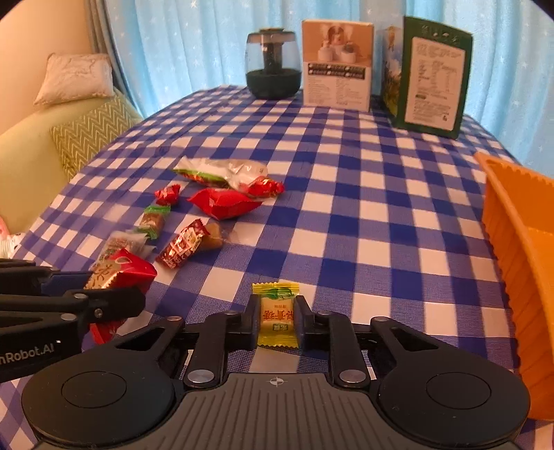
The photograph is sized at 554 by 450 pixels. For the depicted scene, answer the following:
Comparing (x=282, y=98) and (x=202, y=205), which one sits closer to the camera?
(x=202, y=205)

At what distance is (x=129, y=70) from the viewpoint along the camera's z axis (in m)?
0.988

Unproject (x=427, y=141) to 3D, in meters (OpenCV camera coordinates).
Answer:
(0.242, -0.157, 0.342)

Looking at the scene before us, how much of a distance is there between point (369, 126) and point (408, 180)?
6.31 inches

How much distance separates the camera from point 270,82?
0.475 meters

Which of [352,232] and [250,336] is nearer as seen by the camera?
[250,336]

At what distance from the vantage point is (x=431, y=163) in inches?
11.53

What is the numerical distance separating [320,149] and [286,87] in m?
0.266

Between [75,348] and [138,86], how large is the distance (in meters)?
1.458

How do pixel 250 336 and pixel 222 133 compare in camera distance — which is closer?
pixel 250 336

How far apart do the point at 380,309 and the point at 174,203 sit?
0.716ft

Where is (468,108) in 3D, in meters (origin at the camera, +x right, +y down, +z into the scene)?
(0.531, -0.360, 0.497)

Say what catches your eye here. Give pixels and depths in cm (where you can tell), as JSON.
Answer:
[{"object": "small yellow candy", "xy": [277, 317], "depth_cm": 13.1}, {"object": "orange bin", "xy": [519, 249]}]

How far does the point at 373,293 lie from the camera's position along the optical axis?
17.7 cm

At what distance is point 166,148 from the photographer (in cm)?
36.6

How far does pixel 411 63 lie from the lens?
29.0 centimetres

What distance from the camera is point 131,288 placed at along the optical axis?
5.27 inches

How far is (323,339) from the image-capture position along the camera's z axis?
0.089m
